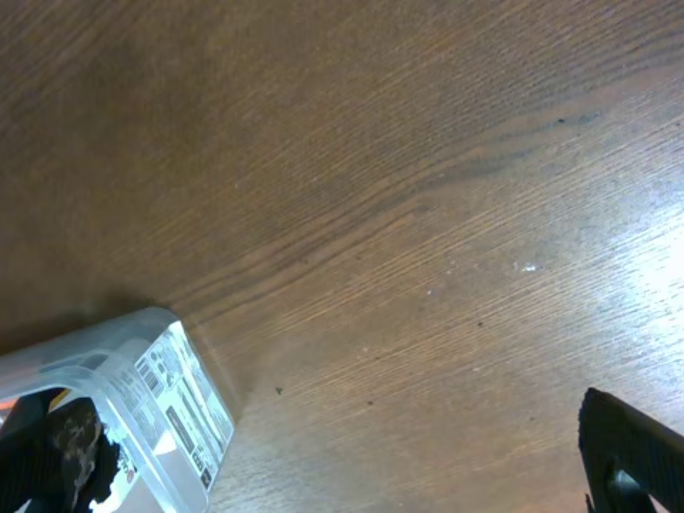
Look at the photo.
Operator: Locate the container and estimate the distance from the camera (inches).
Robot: x=114, y=385, 8.6 inches
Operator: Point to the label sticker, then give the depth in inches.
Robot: x=191, y=406, 10.2 inches
